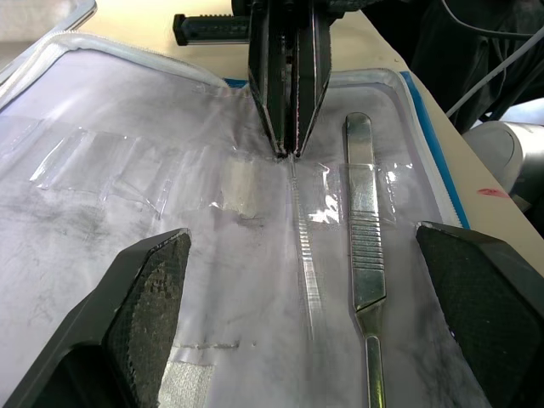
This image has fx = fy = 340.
Operator: Depth to the spot at pixel (47, 183), please. (in mm)
Robot: 135
Operator: Depth to the spot at pixel (141, 258), please. (in mm)
Robot: 71
Operator: Depth to the spot at pixel (59, 230), please. (in mm)
Robot: 120
Operator: Depth to the spot at pixel (2, 256), please. (in mm)
Robot: 113
